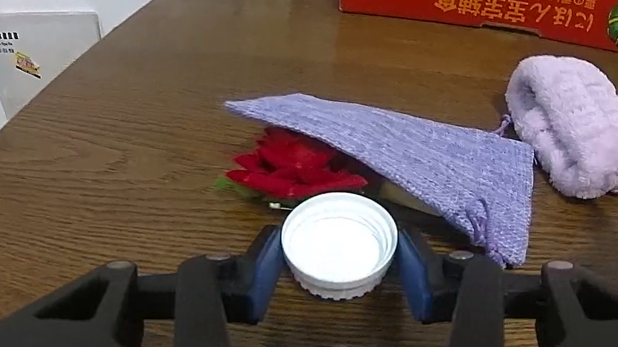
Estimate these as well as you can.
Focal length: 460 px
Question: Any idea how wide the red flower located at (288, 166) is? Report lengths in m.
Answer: 0.026 m

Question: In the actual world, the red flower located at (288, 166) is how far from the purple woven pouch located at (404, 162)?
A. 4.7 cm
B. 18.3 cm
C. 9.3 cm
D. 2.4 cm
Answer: A.

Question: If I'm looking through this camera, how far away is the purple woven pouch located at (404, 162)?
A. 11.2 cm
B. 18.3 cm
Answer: B.

